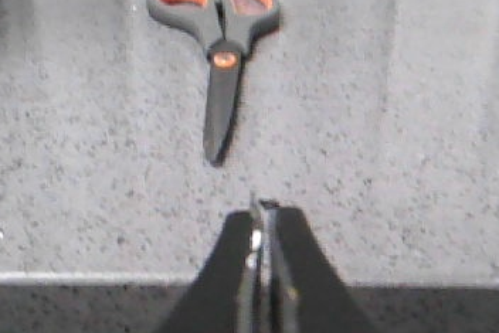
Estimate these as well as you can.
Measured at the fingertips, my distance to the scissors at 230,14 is 28.9cm.
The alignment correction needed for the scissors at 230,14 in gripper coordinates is 1.7cm left and 3.9cm down.
